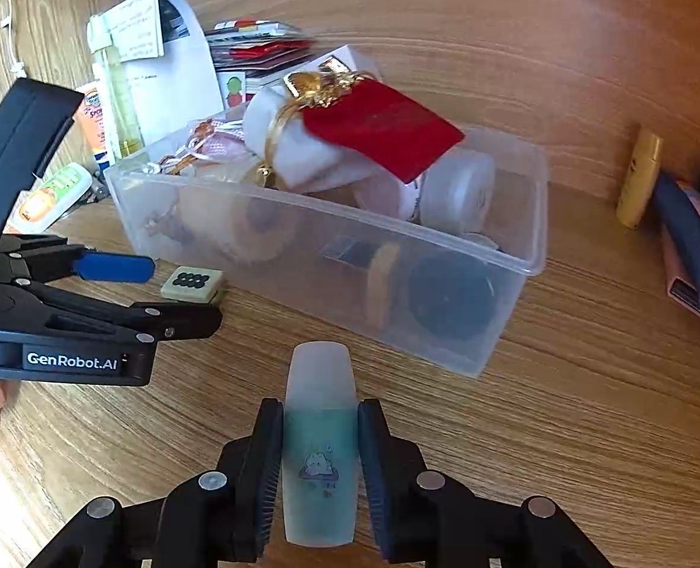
- How far does the spot at pixel (542, 86) lie from the point of view of this shot? Roughly is fine.
- It's roughly 0.30 metres from the lens.
- Distance from the small frosted teal bottle at (320, 461) to the box at (323, 258)? Roughly is fine.
- approx 0.09 metres
- which is nearer, the small frosted teal bottle at (320, 461) or the tile at (193, 283)
- That's the small frosted teal bottle.
- Need the closer of the box at (323, 258) and the spot at pixel (255, 525) to the camera.
- The spot at pixel (255, 525) is closest.
- From this vantage point, how far off is the spot at pixel (334, 540)? Roughly is fine.
- 0.09 metres or so.
- What depth would a depth sensor at the camera report for the spot at pixel (298, 40)? Roughly is fine.
- I'd estimate 0.32 metres.
- Checking: how far is the spot at pixel (393, 143) from my camera right now? Roughly is fine.
- Roughly 0.16 metres from the viewpoint.
